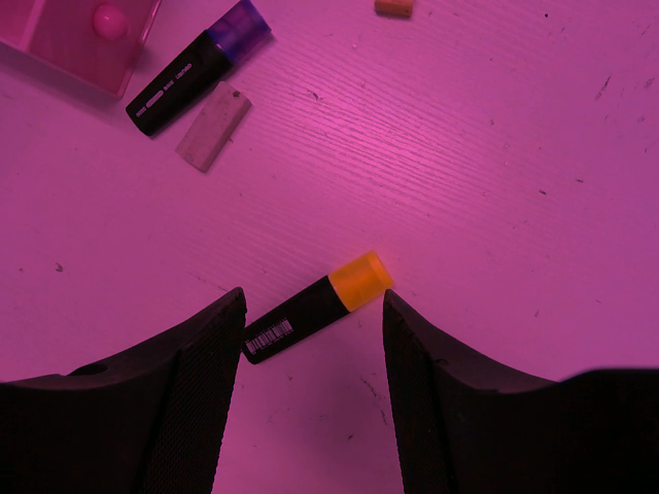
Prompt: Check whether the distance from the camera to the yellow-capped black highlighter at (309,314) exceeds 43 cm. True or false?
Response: False.

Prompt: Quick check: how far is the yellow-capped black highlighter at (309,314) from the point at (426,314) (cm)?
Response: roughly 7.4 cm

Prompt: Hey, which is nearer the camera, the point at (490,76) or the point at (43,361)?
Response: The point at (490,76) is nearer.

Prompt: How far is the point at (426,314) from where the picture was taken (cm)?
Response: It's about 25.3 cm away.

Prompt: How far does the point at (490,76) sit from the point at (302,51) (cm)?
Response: It's about 11.6 cm.

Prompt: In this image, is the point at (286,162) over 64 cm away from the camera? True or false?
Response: False.

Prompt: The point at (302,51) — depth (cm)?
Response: Close to 25.1 cm.

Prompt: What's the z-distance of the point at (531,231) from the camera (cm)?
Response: Looks like 24.3 cm.

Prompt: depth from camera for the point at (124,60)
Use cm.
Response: That's 26.1 cm.

